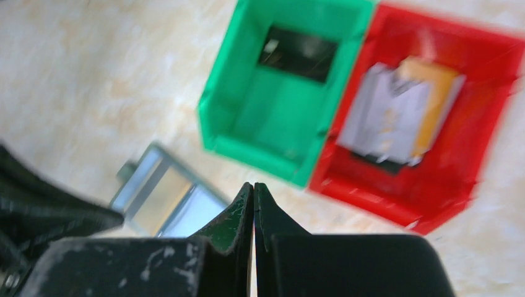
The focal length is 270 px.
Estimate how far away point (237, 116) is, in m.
0.318
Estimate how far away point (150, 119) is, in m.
0.345
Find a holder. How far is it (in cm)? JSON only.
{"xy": [167, 195], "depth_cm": 32.6}
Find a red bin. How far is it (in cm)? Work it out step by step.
Position in the image: (483, 86)
Edge pixels: (381, 216), (455, 21)
Apparent size = √((455 - 381)² + (216 - 21)²) = 209 px
Physical size ≈ 17.6 cm
Depth = focal length · physical size / apparent size = 270 · 17.6 / 209 = 22.7 cm
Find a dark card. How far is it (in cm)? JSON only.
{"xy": [297, 52], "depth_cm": 30.8}
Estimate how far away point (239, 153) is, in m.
0.282
